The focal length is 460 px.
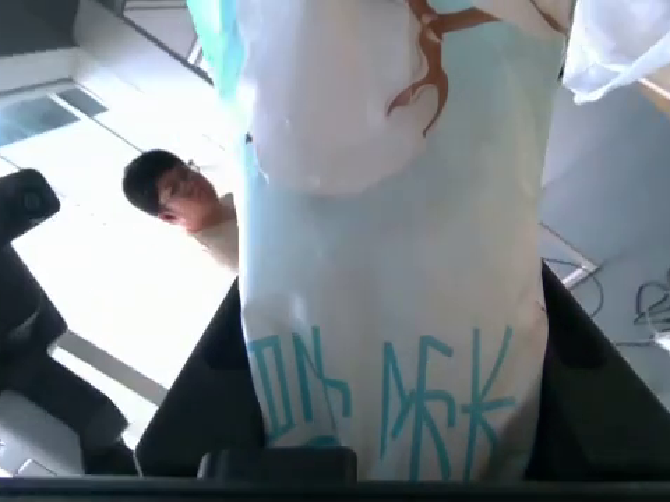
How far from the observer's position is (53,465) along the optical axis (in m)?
0.25

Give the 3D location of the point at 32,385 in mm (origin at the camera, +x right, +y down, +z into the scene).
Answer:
(-176, 79, 275)

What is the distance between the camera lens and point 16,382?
276mm

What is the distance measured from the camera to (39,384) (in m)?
0.28

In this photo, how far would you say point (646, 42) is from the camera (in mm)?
358

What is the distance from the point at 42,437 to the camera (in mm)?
260

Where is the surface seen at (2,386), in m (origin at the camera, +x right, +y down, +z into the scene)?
(-0.192, 0.079, 0.273)

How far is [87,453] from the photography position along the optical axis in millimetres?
259

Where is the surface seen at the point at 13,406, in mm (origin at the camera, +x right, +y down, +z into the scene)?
(-183, 89, 268)

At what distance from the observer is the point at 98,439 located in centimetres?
26.5

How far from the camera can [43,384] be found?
276 mm

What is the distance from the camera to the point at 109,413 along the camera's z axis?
10.92 inches
